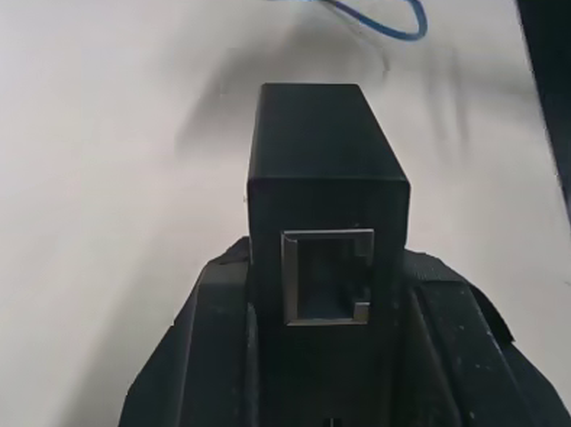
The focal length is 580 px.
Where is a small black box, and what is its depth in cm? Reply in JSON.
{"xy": [325, 239], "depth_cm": 7.2}
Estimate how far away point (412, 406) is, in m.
0.073
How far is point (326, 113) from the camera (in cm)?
9.7
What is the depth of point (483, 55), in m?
0.427
